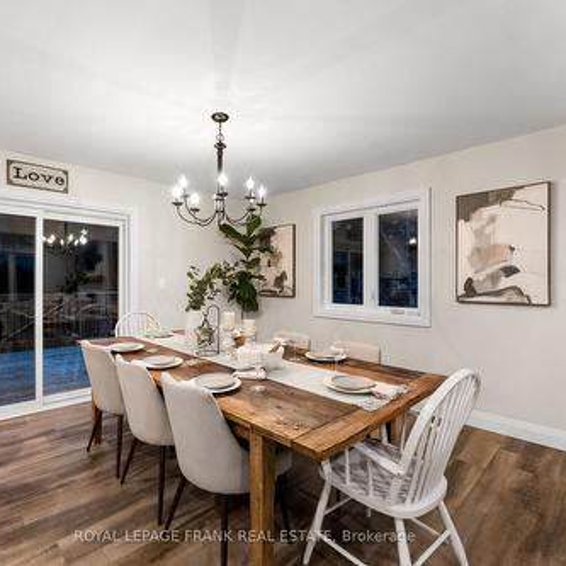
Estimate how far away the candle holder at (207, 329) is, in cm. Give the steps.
Edge pixels: (208, 305), (207, 355)
Real size: about 36.7 cm
Size in the image = sqrt((208 - 207)^2 + (355 - 305)^2) = 50 px
Focal length: about 350 px
Depth = focal length * real size / size in the image = 350 * 36.7 / 50 = 256.9 cm
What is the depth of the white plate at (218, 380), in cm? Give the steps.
Edge pixels: (195, 383), (236, 377)
Real size: about 21.8 cm
Size in the image = sqrt((236 - 195)^2 + (383 - 377)^2) = 41 px
Depth = focal length * real size / size in the image = 350 * 21.8 / 41 = 186.1 cm
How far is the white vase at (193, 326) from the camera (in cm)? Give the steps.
Edge pixels: (195, 310), (193, 347)
Real size: about 28.5 cm
Size in the image = sqrt((195 - 193)^2 + (347 - 310)^2) = 37 px
Depth = focal length * real size / size in the image = 350 * 28.5 / 37 = 269.6 cm
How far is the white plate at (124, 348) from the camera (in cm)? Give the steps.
Edge pixels: (109, 349), (144, 346)
Real size: about 25.9 cm
Size in the image = sqrt((144 - 109)^2 + (349 - 346)^2) = 35 px
Depth = focal length * real size / size in the image = 350 * 25.9 / 35 = 259.0 cm
